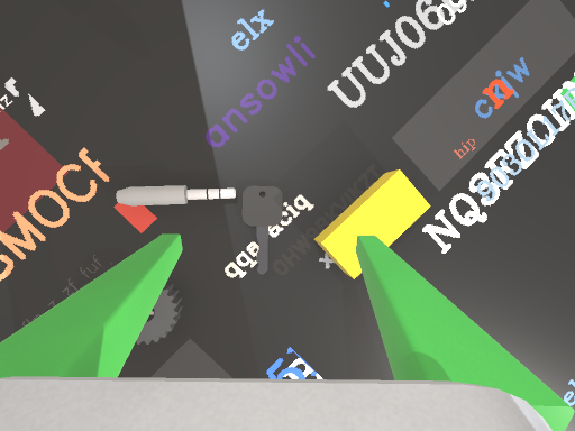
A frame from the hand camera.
Give me the depth of the key at (262, 217). (Unit: m) Just the number.

0.210

Let me know the depth of the block at (373, 217). (Unit: m) Just the number.

0.200

How far is the plug at (170, 194) from me, looking through this camera? (Unit: m) Just the number.

0.195

Please report the distance between the lens and the surface at (565, 121). (Unit: m) Just the number.

0.238

Say the depth of the surface at (83, 258). (Unit: m) Just the number.

0.201

What's the depth to the surface at (366, 179)? (Unit: m) Just the number.

0.221

how far between the plug at (170, 194) and the block at (373, 217)
(Unit: m) Just the number.

0.123

How distant is the key at (262, 217) from the surface at (212, 81)? (Unit: m) Just the number.

0.091

